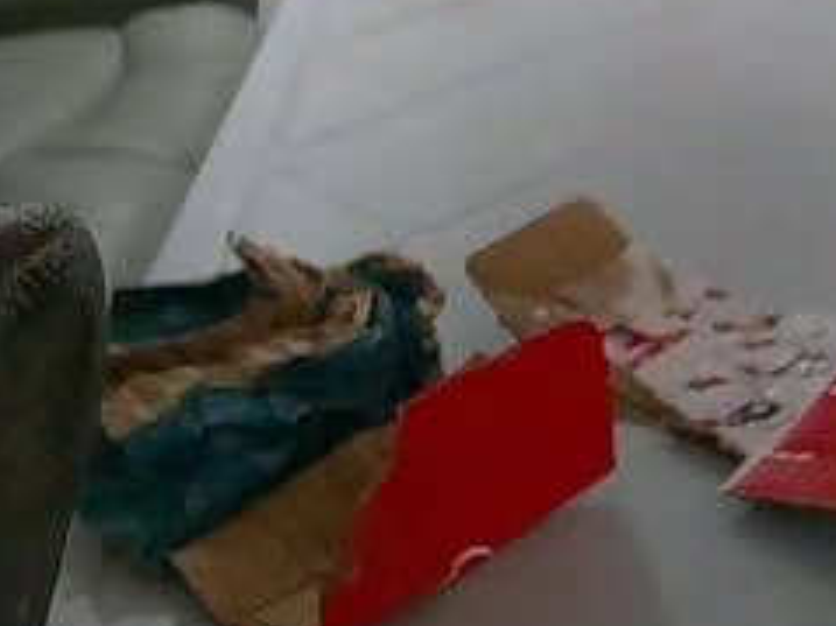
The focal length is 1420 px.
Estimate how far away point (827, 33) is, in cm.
87.1
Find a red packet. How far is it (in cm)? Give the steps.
Pixel: (411, 505)
Opposite edges: (228, 624), (605, 377)
Span in pixels = √((605 - 228)² + (624 - 377)²) = 451 px
Physical span ≈ 11.4 cm
Depth = focal length × physical span / span in pixels = 1420 × 11.4 / 451 = 35.9 cm
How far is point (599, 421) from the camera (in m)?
0.38
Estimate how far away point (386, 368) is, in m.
0.40
